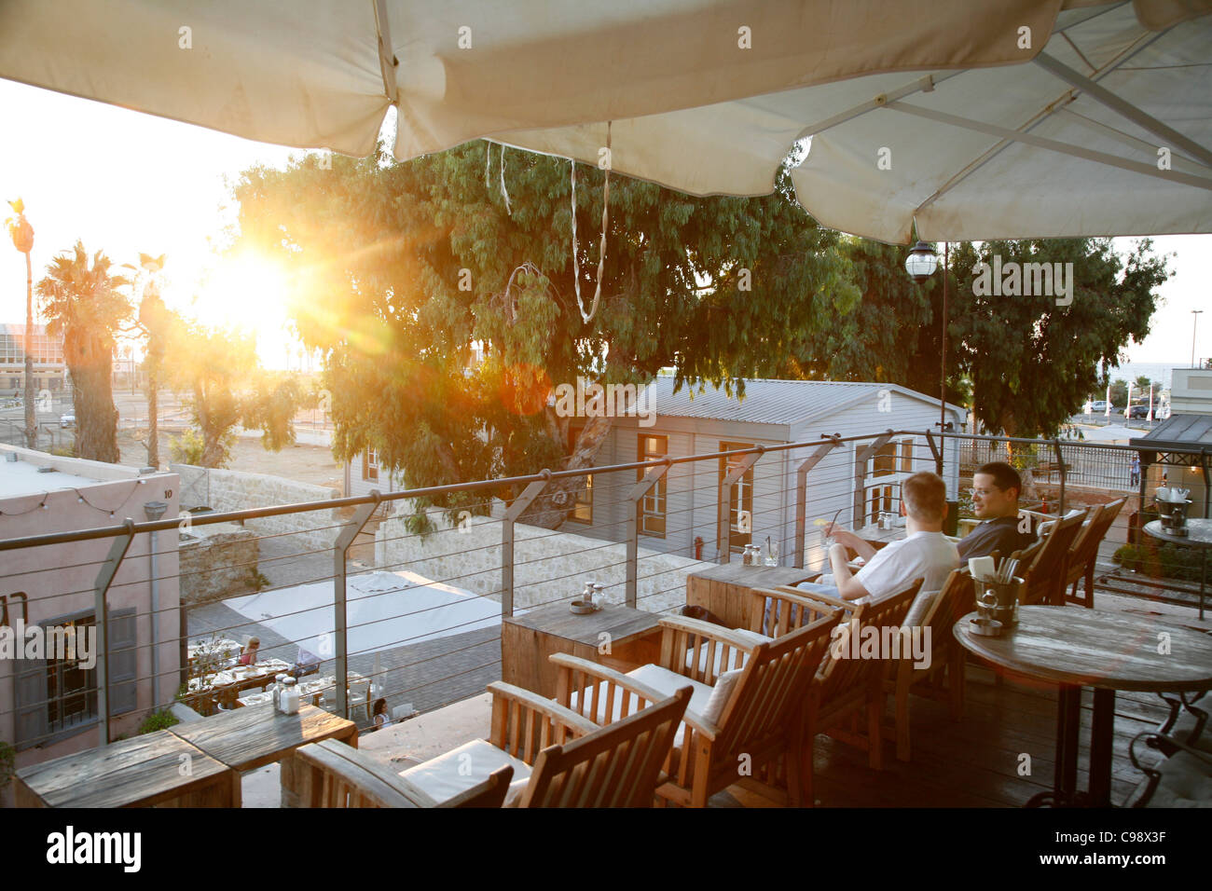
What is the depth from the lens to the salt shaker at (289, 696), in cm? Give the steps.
Edges: (290, 677), (288, 715)
Real size across the view ≈ 12.3 cm
Size in pixels = sqrt((290 - 288)^2 + (715 - 677)^2) = 38 px
Focal length ≈ 790 px
Distance from the camera = focal length * real size / size in pixels = 790 * 12.3 / 38 = 255.7 cm
